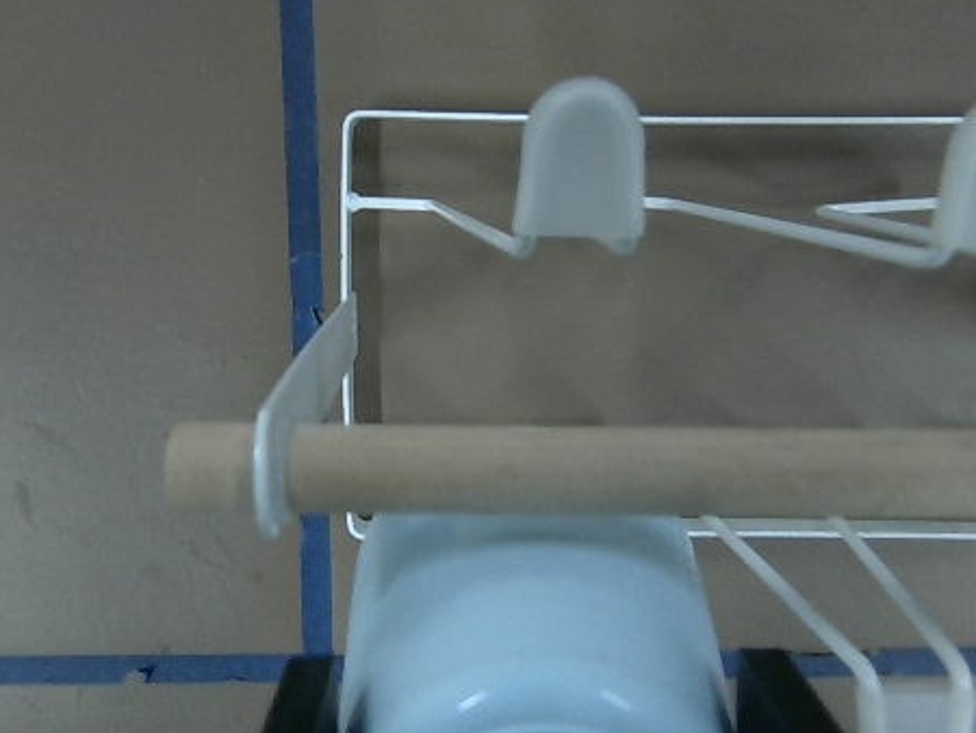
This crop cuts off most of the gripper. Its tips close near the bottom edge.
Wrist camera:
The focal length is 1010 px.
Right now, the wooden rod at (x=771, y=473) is fifty-two millimetres from the gripper tips.
